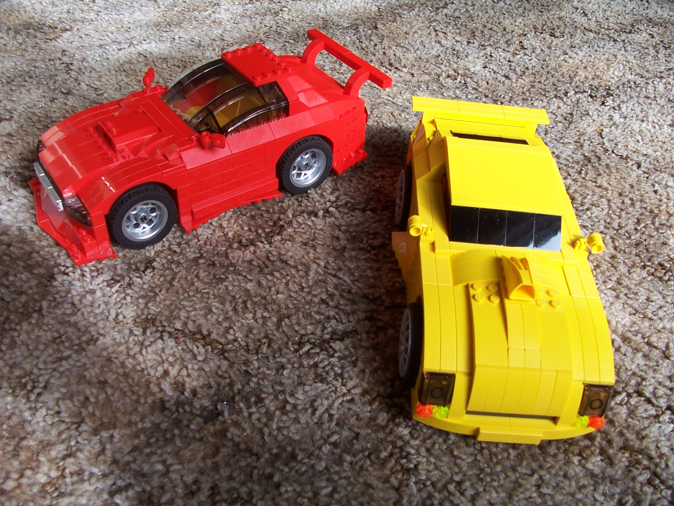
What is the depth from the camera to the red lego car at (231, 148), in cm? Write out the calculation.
Edge pixels: (35, 200), (390, 79)
Physical size parallel to the image plane ≈ 26.0 cm
Apparent size = √((390 − 35)² + (200 − 79)²) = 375 px
Focal length ≈ 680 px
Distance from the camera = focal length × physical size ÷ apparent size = 680 × 26.0 ÷ 375 = 47.1 cm
